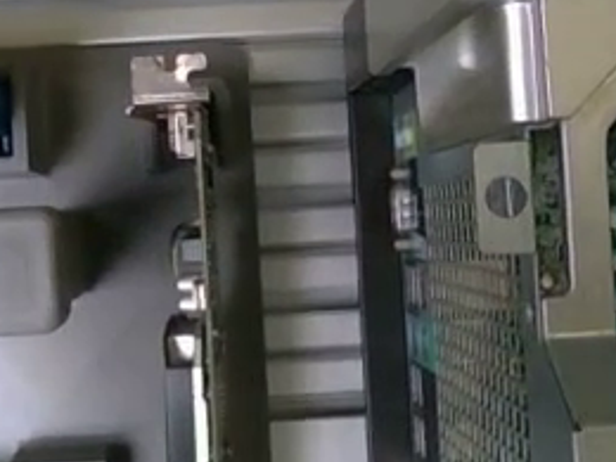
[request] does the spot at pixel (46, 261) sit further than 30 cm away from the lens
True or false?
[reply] false
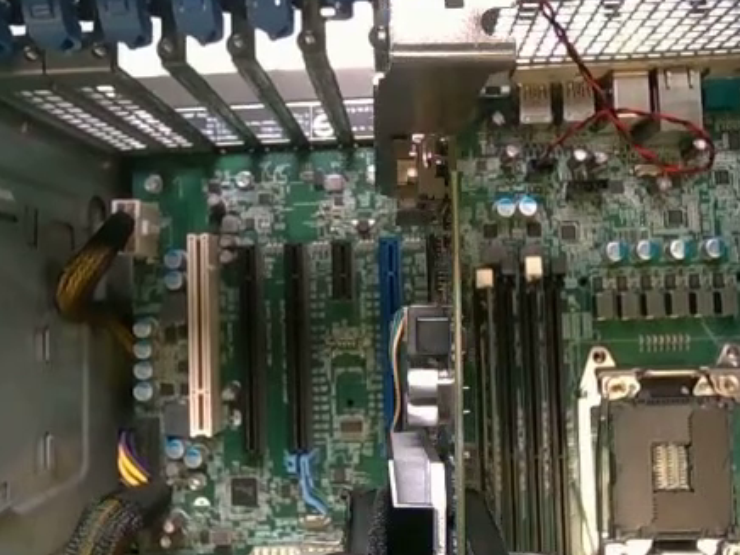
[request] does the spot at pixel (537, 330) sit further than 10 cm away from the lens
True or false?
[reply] true
